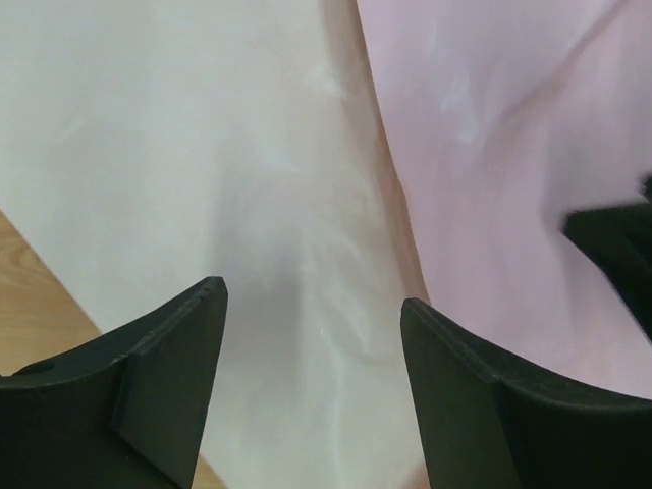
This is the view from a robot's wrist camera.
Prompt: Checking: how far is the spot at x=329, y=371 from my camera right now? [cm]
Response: 24.0 cm

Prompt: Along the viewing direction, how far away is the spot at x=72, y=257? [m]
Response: 0.222 m

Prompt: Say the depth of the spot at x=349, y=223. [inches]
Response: 9.8 in

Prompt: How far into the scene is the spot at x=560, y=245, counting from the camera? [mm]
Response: 270 mm

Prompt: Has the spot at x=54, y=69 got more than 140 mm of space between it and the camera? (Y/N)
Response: Y

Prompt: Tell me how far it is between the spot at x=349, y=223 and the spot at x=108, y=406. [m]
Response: 0.191 m

